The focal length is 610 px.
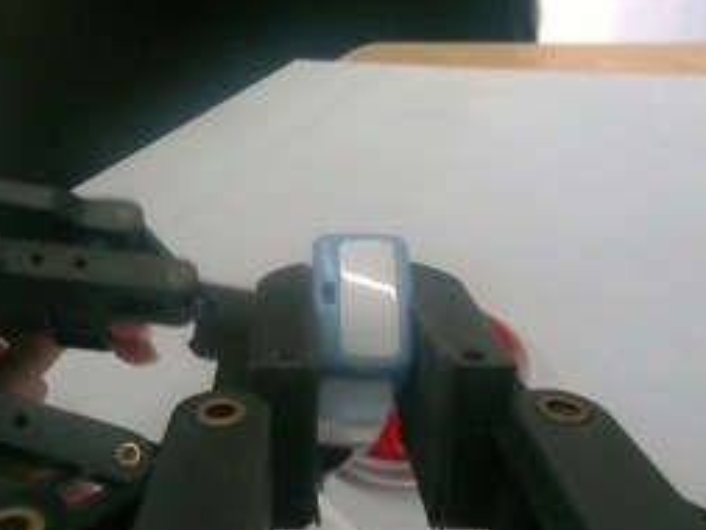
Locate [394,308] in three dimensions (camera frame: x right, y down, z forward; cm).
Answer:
(0.6, 0.6, 9.0)

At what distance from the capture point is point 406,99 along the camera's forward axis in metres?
0.47

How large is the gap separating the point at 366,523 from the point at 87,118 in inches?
43.07

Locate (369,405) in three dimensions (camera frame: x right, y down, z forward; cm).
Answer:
(0.2, 2.2, 9.4)

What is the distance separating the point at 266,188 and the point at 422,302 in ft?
1.08

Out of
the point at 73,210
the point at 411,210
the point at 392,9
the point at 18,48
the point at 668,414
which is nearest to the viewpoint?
the point at 73,210

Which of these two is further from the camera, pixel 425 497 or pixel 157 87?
pixel 157 87

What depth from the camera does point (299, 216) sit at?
0.36 m

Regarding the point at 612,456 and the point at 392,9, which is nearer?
the point at 612,456

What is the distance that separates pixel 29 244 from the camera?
0.14m

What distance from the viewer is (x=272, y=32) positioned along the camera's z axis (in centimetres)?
120.5

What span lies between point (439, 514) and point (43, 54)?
117.0cm

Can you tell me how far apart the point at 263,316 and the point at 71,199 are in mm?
86

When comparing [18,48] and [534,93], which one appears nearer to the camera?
[534,93]

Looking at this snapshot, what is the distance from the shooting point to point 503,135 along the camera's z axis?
0.38 metres

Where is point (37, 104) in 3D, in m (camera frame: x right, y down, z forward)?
(-0.569, -0.290, 1.048)

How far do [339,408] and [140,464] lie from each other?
0.05 meters

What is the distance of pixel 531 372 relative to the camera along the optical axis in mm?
224

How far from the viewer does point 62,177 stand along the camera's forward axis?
1.11 metres

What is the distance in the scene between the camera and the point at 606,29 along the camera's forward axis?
1641 millimetres

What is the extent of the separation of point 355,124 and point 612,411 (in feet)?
0.99

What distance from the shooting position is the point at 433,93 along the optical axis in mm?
462

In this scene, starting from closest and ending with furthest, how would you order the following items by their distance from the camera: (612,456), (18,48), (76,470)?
(612,456) < (76,470) < (18,48)
